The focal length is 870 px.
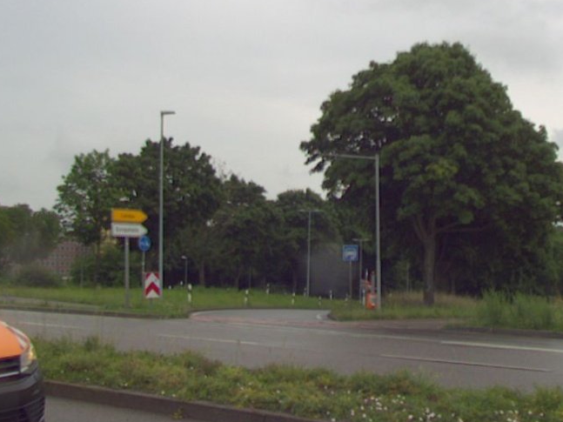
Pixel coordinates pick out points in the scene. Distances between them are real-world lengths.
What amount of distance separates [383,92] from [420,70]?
214 cm

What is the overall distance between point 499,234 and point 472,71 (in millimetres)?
8681

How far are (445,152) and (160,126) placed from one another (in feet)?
41.7

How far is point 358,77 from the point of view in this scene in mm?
39636

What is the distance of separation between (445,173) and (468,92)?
3.97m

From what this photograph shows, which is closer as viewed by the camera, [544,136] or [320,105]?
[544,136]

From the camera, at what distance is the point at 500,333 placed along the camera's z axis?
22031 millimetres

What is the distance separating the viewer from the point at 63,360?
949cm

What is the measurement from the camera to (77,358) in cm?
949

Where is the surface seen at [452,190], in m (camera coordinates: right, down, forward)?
(7.15, -0.84, 36.05)

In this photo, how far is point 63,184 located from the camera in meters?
74.4

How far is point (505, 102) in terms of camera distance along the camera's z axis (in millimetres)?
39593

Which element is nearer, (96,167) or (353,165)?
(353,165)

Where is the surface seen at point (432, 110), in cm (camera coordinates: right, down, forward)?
(680, -437, 3881)

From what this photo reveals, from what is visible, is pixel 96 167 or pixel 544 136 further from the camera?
pixel 96 167

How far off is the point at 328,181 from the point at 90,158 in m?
38.6

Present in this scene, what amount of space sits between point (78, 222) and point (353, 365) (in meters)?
61.0

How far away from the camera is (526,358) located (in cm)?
1372

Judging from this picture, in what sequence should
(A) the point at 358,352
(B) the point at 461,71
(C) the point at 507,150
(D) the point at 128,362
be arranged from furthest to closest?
(B) the point at 461,71, (C) the point at 507,150, (A) the point at 358,352, (D) the point at 128,362

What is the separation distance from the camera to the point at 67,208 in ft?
235

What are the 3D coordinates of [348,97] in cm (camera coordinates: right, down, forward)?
(310, -503, 3952)

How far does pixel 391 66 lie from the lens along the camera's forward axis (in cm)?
4155

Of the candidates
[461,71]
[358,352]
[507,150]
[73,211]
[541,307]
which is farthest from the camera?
[73,211]
